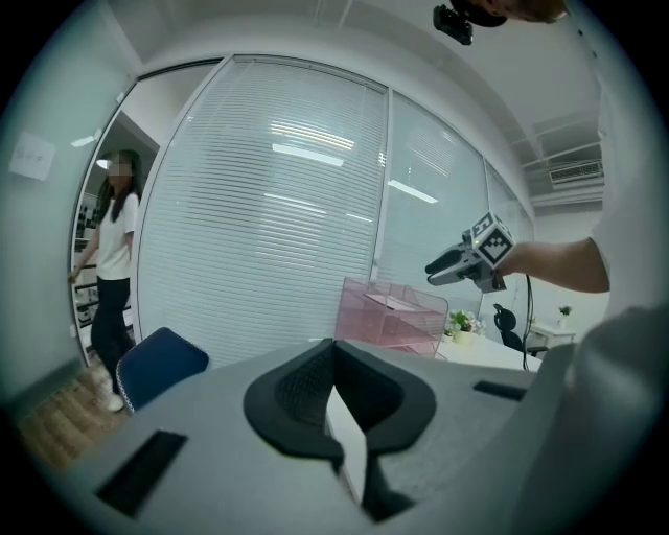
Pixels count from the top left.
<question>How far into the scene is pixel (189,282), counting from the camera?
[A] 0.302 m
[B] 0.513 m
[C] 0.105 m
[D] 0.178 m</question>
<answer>B</answer>
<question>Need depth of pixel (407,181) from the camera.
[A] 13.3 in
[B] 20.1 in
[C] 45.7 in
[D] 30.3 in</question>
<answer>D</answer>
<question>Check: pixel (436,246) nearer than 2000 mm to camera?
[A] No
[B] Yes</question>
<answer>B</answer>
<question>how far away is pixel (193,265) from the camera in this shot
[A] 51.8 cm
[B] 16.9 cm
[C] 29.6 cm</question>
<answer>A</answer>
